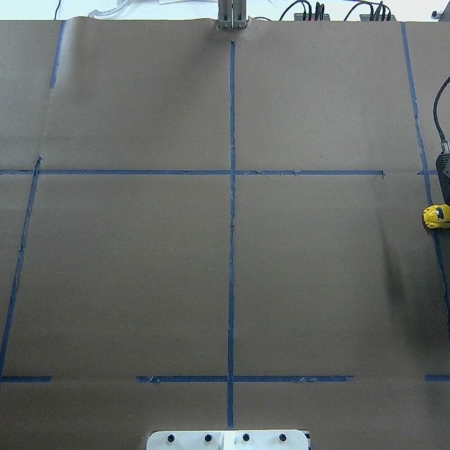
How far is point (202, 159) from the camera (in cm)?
90.8
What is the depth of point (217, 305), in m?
0.801
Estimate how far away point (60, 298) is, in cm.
80.0
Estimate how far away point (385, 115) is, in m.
0.948
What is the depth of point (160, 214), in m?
0.865
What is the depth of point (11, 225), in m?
0.854
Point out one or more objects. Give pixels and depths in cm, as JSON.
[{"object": "aluminium frame post", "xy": [232, 14], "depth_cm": 99.2}]
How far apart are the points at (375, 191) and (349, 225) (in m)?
0.097
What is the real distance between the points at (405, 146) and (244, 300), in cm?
47.6
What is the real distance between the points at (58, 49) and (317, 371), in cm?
89.0
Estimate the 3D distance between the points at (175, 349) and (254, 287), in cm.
17.9
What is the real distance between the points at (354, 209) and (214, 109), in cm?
36.9
